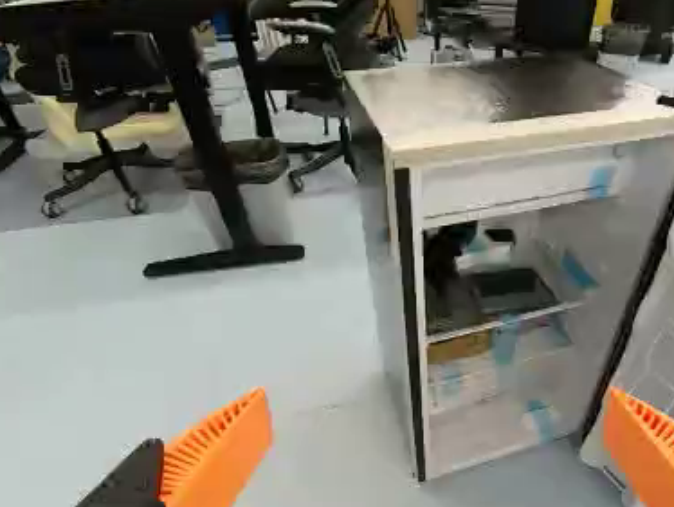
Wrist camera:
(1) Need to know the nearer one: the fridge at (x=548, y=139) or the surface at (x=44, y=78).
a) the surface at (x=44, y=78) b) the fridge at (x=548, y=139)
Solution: b
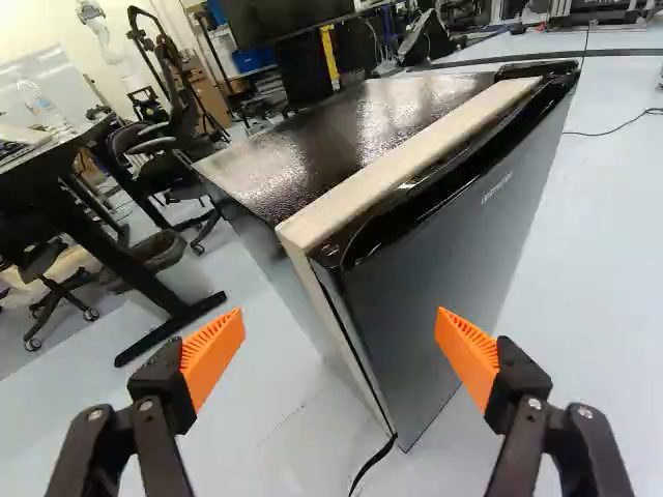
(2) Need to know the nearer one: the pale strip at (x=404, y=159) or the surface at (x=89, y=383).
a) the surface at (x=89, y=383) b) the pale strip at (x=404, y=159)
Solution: b
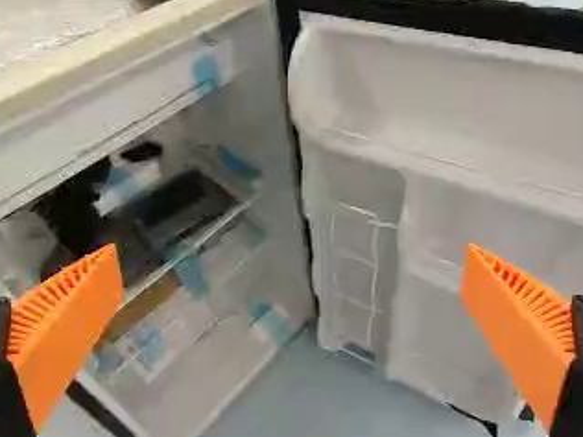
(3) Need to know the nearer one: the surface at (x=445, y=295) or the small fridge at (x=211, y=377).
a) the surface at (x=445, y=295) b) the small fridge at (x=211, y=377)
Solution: a
